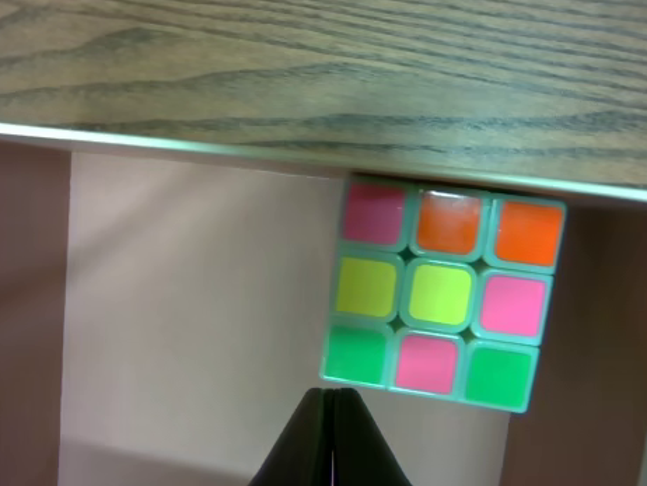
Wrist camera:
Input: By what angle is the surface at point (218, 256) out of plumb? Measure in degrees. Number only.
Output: 90
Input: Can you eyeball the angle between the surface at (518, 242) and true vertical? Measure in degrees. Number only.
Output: 85
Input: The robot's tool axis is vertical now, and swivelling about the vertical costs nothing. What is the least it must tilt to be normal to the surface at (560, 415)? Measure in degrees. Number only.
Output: 89
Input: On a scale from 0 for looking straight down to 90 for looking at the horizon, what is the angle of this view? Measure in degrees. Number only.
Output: 8
